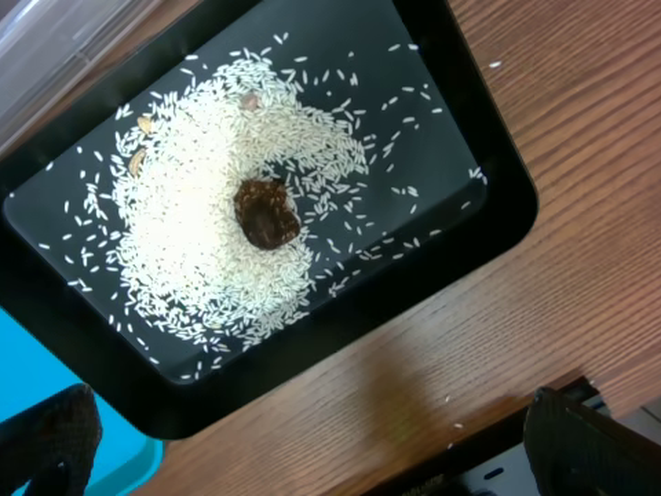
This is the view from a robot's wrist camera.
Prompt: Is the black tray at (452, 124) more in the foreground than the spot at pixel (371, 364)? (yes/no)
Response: Yes.

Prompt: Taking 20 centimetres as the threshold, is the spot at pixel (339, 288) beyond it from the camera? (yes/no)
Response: Yes.

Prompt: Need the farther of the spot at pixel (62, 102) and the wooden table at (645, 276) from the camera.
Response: The wooden table at (645, 276), I'd say.

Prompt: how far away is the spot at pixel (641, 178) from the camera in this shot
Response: About 291 millimetres from the camera.

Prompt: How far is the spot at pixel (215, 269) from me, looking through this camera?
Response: I'd estimate 278 millimetres.

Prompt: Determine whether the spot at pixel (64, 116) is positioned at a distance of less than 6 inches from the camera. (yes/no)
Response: No.

